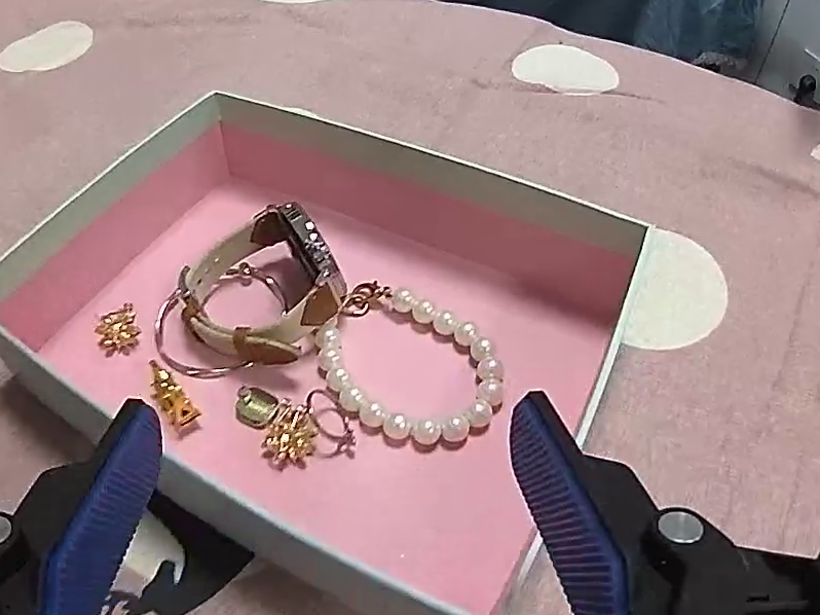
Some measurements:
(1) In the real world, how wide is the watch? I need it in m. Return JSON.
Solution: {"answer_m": 0.059}
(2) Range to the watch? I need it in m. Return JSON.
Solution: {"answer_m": 0.215}
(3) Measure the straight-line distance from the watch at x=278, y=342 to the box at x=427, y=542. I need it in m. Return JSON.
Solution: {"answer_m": 0.084}
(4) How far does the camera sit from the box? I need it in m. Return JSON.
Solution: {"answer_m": 0.178}
